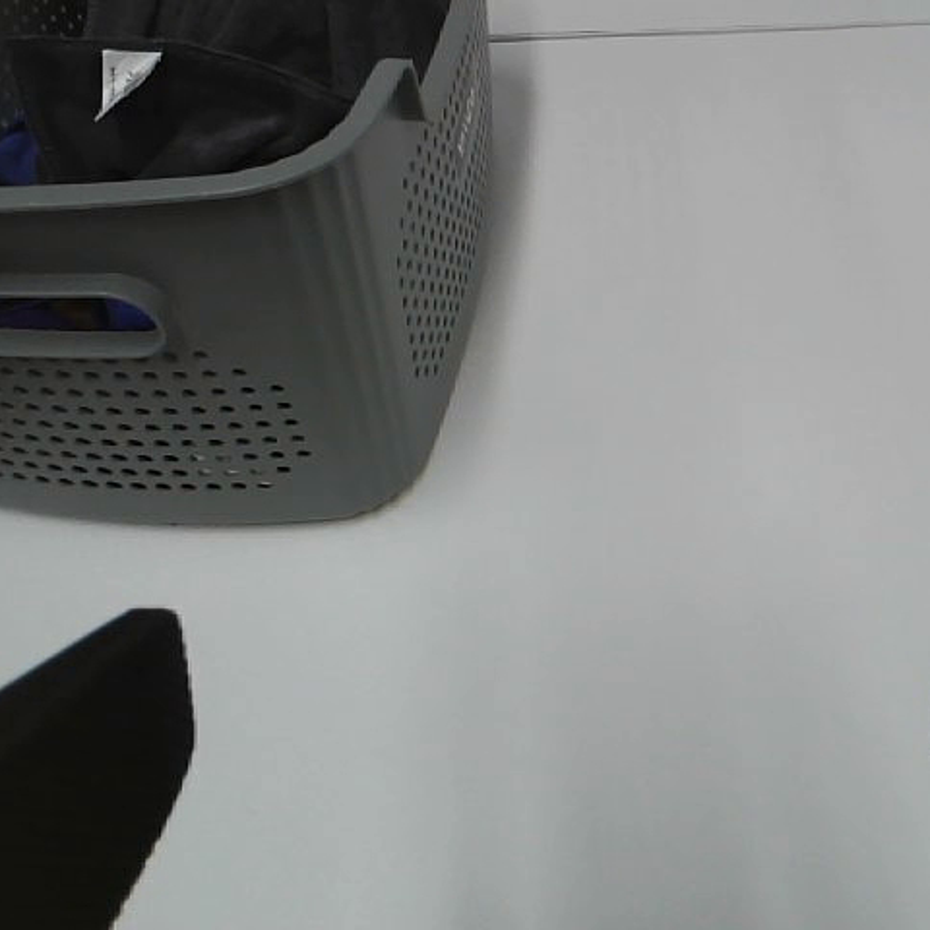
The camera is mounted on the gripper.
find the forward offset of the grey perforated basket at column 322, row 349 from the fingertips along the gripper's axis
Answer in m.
0.223m
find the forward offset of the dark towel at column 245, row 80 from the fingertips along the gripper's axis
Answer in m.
0.364m
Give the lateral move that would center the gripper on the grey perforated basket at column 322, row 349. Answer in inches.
3.3in left
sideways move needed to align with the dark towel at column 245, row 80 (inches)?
5.5in left
